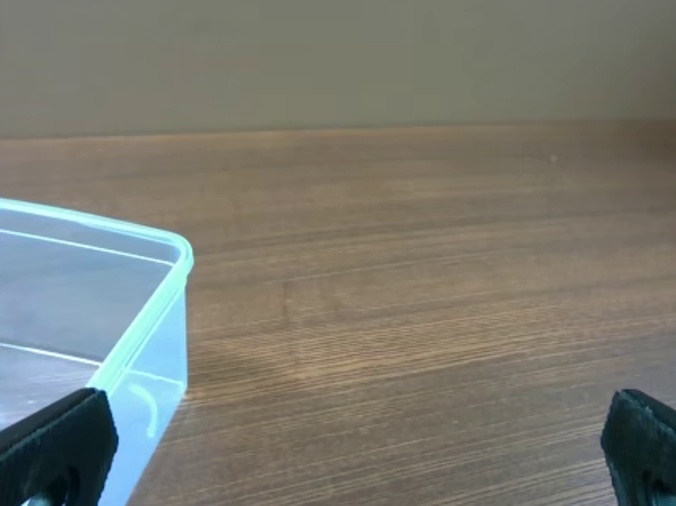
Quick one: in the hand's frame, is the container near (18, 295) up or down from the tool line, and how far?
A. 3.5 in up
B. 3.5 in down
B
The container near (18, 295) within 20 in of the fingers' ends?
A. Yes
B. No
A
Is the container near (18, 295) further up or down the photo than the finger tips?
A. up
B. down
A
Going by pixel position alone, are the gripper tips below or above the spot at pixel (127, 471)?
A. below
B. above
B
